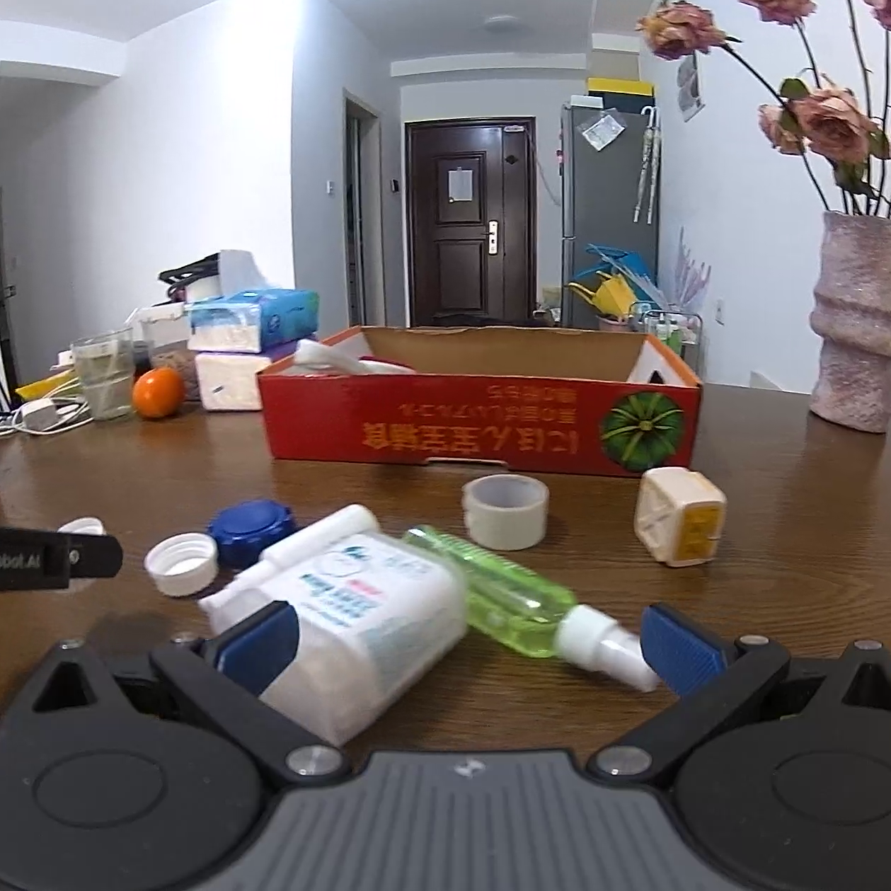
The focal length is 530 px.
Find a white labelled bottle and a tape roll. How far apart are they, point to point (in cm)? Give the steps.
White labelled bottle: pixel (364, 608), depth ≈ 17.4 cm
Tape roll: pixel (506, 513), depth ≈ 27.6 cm
Difference across the image ≈ 6.1 cm
Depth difference = 27.6 - 17.4 = 10.2 cm
Total distance = √(difference across the image² + depth difference²) = √(6.1² + 10.2²) = 11.9 cm
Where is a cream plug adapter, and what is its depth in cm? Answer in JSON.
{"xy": [679, 516], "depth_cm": 25.1}
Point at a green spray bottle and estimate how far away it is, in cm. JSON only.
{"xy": [513, 594], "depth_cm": 20.5}
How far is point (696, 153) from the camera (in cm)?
177.3
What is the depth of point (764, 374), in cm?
132.8
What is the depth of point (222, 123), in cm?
220.3
